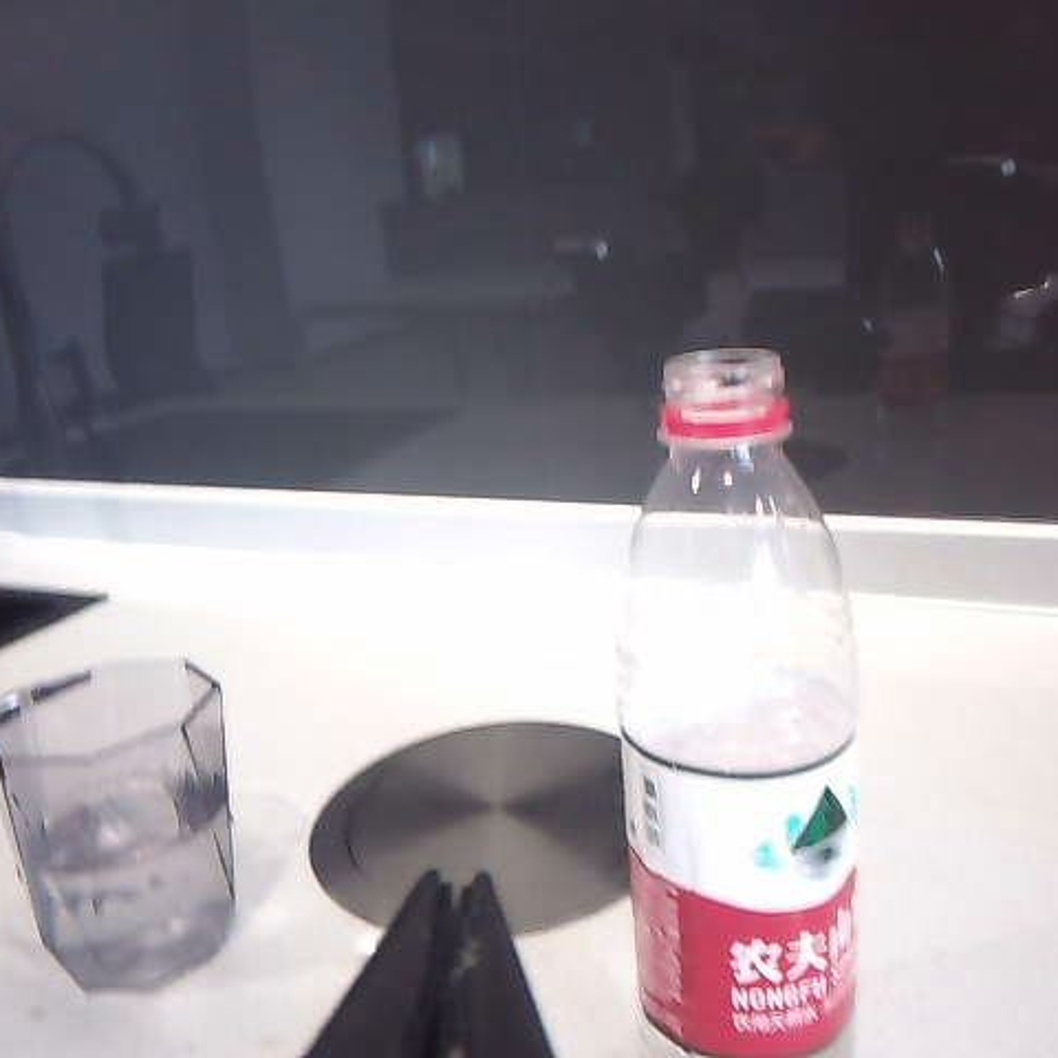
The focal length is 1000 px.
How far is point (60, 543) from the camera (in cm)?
92.9
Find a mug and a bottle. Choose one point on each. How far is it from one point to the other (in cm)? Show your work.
Mug: pixel (113, 818), depth ≈ 33.9 cm
Bottle: pixel (741, 730), depth ≈ 25.0 cm
Gap in the image plane ≈ 20.1 cm
Depth gap = 33.9 - 25.0 = 8.9 cm
Total distance = sqrt(gap in the image plane^2 + depth gap^2) = sqrt(20.1^2 + 8.9^2) = 22.0 cm
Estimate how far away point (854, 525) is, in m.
0.678
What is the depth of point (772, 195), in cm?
64.4
